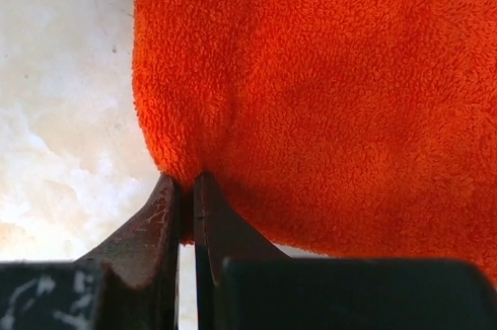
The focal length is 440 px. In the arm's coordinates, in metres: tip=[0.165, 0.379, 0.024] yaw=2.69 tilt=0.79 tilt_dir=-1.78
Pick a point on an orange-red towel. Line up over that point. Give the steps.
Orange-red towel: at (385, 48)
Where the gripper would land: (193, 179)
Offset right in the picture: about 0.059 m
Offset up in the picture: about 0.044 m
Picture right, in the arm's axes = (cos(yaw), sin(yaw)) = (cos(2.69), sin(2.69)) = (-0.900, 0.436)
Picture up, in the arm's axes = (-sin(yaw), cos(yaw)) = (-0.436, -0.900)
Move = offset right * picture right + offset up * picture up = 0.059 * (-0.900, 0.436) + 0.044 * (-0.436, -0.900) = (-0.072, -0.014) m
New position = tip + move = (0.165, 0.379) + (-0.072, -0.014) = (0.093, 0.365) m
Distance to move = sqrt((-0.072)^2 + (-0.014)^2) = 0.073 m
Lined up before the move (within 0.02 m)? 0.073 >= 0.02, so no
